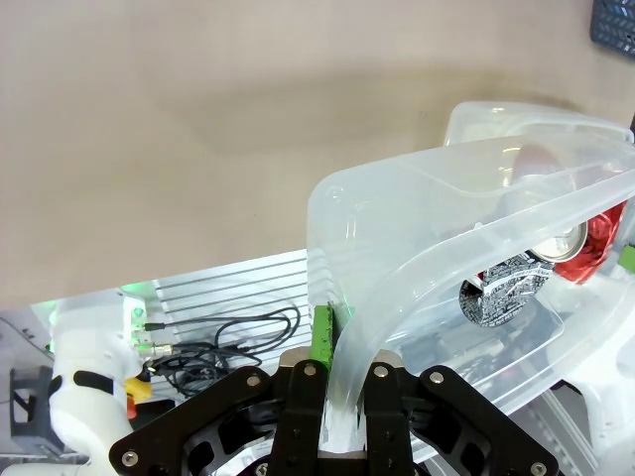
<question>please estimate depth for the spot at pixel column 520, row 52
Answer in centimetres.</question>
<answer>31.2</answer>
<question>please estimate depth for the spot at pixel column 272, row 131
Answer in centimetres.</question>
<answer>33.3</answer>
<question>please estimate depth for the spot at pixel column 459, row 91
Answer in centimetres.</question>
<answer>34.5</answer>
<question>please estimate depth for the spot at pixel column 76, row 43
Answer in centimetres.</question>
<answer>20.7</answer>
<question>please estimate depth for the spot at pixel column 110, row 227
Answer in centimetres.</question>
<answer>31.3</answer>
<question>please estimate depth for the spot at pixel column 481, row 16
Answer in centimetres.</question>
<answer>27.9</answer>
